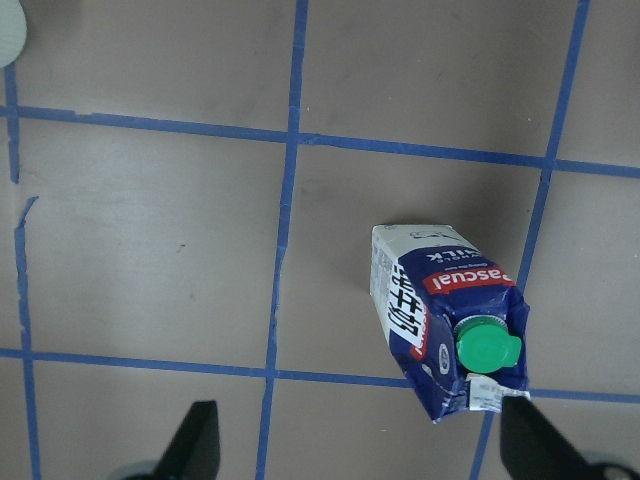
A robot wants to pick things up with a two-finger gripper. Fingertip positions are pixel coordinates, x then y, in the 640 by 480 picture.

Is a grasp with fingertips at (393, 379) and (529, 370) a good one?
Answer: Yes

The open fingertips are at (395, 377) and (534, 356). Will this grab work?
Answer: Yes

